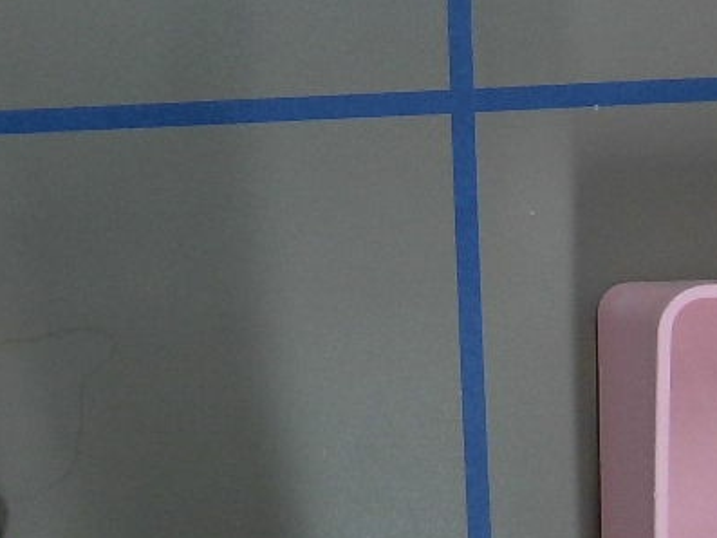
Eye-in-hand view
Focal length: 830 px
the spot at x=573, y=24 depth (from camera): 34.9 cm.
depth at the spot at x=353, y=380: 36.1 cm.
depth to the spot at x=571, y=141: 35.3 cm.
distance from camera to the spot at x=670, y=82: 35.1 cm.
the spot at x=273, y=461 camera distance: 36.4 cm.
